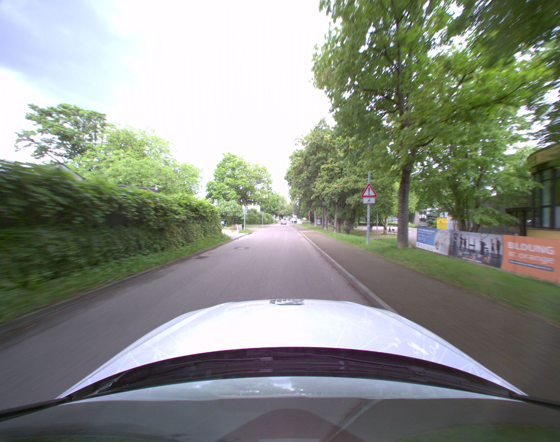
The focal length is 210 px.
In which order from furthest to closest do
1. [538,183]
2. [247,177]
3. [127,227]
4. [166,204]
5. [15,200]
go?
[247,177] → [538,183] → [166,204] → [127,227] → [15,200]

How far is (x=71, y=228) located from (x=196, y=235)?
6.04m

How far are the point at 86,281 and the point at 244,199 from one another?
39843mm

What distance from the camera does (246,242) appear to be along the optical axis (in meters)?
14.2

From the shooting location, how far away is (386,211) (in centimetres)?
1669

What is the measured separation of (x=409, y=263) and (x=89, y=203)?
884 cm

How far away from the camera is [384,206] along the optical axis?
17.6m

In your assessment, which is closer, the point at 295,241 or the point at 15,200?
the point at 15,200

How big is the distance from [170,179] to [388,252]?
32626 millimetres

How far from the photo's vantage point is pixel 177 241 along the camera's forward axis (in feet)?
29.6

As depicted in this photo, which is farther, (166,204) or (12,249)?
(166,204)

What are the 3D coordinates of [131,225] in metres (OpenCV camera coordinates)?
(-5.05, 0.18, 6.97)

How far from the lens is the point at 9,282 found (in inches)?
144

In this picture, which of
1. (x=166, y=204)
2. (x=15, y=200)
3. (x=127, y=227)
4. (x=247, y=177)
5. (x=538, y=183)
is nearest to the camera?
(x=15, y=200)

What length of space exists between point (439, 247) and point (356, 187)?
24.1 feet

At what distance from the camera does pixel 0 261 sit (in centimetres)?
356

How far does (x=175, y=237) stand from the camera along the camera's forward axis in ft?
29.4

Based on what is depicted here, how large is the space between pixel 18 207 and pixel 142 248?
3.26 meters

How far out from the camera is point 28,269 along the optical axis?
13.0ft

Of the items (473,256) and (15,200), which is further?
(473,256)

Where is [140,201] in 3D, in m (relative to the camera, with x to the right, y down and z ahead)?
(-4.77, -0.60, 6.94)

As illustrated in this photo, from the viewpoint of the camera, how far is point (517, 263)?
10069mm

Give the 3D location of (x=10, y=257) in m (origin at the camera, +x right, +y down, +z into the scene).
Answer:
(-4.82, 0.66, 3.70)
